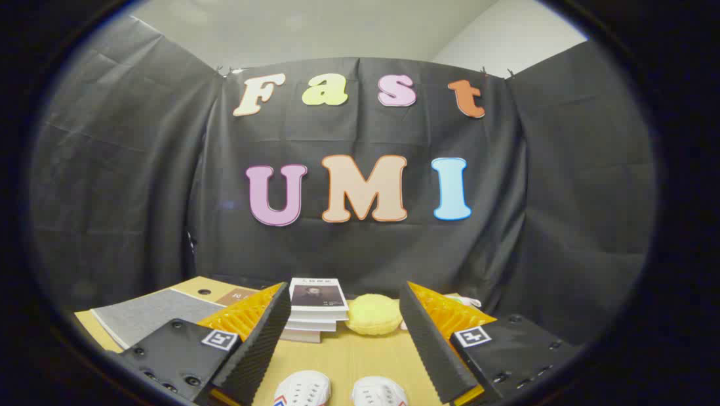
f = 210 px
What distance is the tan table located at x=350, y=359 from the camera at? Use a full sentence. Relative to the camera, the tan table located at x=350, y=359 sits at a depth of 14.9 inches.
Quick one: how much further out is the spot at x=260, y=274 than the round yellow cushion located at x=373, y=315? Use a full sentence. The distance from the camera to the spot at x=260, y=274 minus the distance to the round yellow cushion located at x=373, y=315 comes out to 15.8 inches.
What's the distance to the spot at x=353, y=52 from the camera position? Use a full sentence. The spot at x=353, y=52 sits 45.3 inches from the camera.
